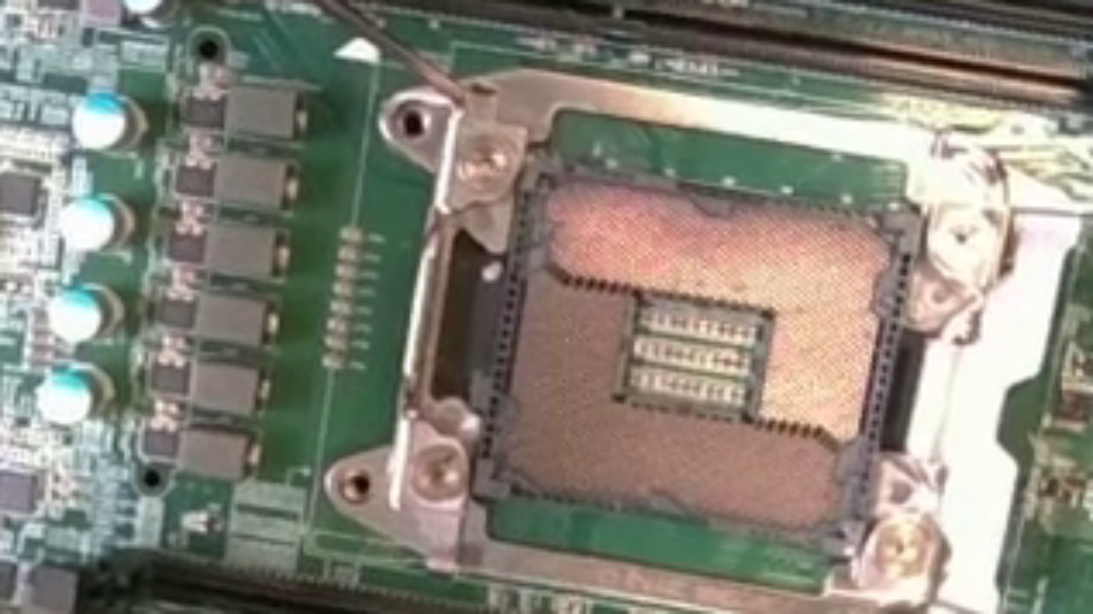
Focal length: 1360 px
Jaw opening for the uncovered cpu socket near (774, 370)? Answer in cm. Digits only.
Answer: 8.6
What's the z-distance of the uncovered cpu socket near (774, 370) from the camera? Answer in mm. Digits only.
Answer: 204
